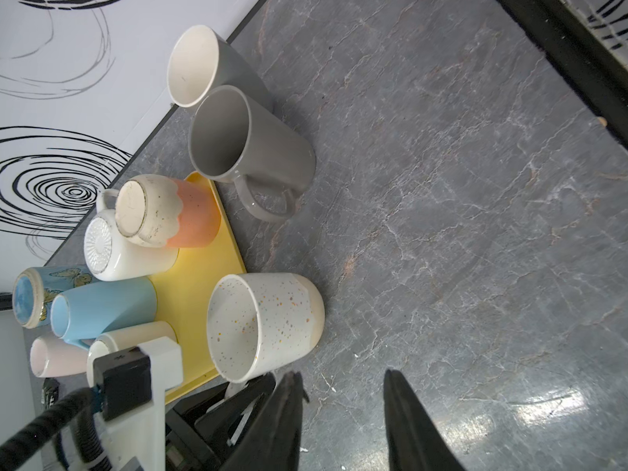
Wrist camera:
Prompt: the tray at (190, 293) vs the mug at (265, 322), which is further away
Answer in a sentence.
Response: The tray, it's more distant.

Prompt: How far apart, point to point, are the tray at (190, 293) and the mug at (265, 322)? Tell me briefly.
Response: About 24.1 cm apart.

Prompt: how long is the thing, the mug at (265, 322)
Answer in a sentence.
Response: It's about 11.9 cm long.

